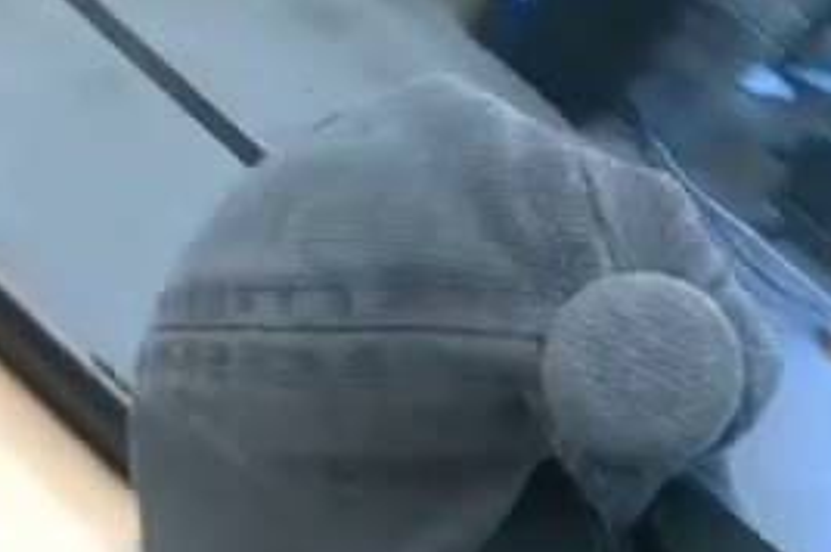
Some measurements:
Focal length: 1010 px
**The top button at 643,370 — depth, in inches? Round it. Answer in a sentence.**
The distance from the camera to the top button at 643,370 is 4in.

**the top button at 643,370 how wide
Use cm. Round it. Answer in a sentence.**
The real-world width of the top button at 643,370 is close to 2cm.

